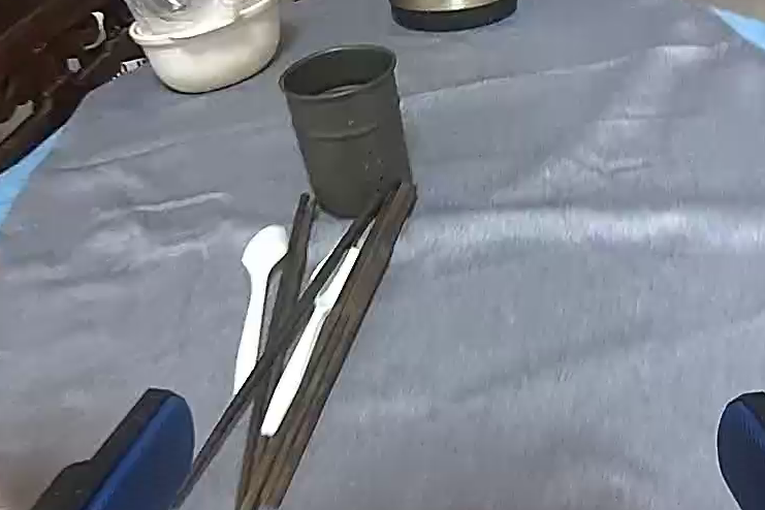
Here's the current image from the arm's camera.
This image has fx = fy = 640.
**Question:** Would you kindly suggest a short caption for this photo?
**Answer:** Chopsticks and white utensils beside a dark cup

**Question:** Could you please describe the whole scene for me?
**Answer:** A dark grey-green cup stands on a wrinkled grey cloth, with several dark chopsticks and some white plastic utensils lying in front of it. Behind it are a white container with clear plastic in it and the base of a metallic object with a black bottom. Two blue-padded gripper fingers show at the lower edges of the photo.

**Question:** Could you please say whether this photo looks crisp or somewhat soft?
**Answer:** Somewhat soft and grainy.

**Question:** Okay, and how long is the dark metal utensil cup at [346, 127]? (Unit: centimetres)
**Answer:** 11.4 cm

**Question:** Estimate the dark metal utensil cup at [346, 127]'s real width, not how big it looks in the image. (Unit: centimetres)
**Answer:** 7.3 cm

